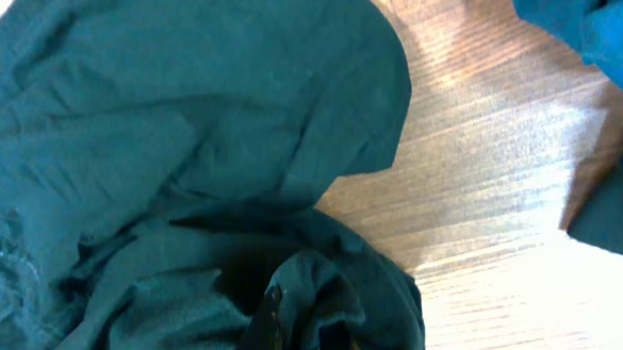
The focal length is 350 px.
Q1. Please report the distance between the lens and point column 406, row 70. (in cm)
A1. Close to 23cm.

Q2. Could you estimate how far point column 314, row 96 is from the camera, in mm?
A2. 244mm, roughly.

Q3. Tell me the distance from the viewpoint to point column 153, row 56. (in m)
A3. Looks like 0.25m.

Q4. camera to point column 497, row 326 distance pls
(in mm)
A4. Depth: 264mm.

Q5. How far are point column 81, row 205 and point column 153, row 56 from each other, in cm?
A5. Close to 14cm.

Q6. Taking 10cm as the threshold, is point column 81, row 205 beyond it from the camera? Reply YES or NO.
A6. YES

